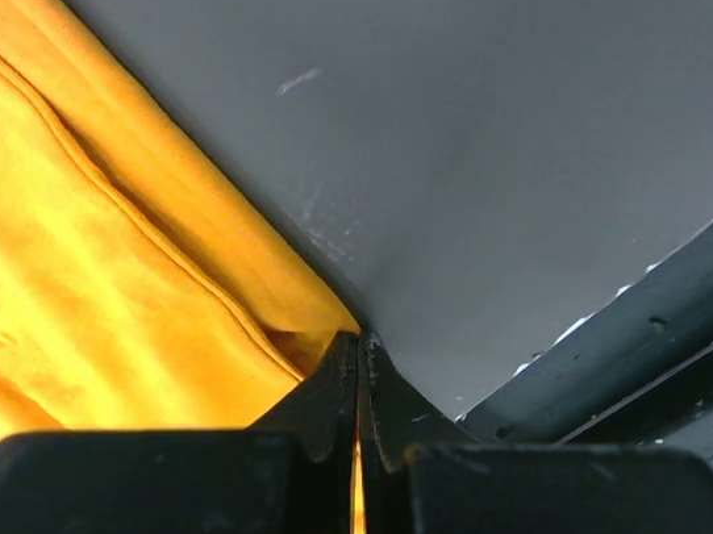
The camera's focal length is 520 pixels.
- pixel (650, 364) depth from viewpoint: 5.5 in
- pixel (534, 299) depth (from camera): 5.2 in
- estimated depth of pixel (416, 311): 5.6 in
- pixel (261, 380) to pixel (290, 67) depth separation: 1.7 in
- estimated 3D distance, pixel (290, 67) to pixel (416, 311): 2.8 in
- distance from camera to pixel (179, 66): 4.9 in
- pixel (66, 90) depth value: 5.2 in
